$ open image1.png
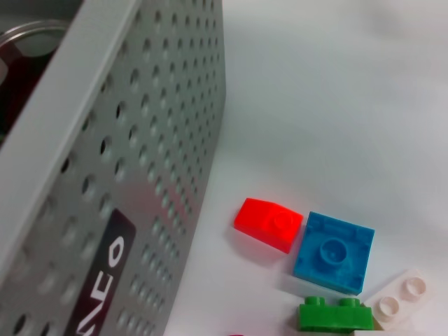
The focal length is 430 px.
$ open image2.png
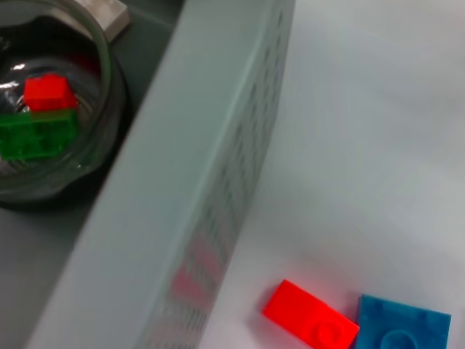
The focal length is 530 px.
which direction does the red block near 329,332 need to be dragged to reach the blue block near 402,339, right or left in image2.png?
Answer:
Right.
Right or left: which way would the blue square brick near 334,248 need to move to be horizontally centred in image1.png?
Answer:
Left.
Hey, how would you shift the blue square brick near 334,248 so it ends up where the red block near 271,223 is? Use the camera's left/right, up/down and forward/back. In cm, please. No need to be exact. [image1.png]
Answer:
Left by 3 cm; up by 1 cm; forward by 0 cm.
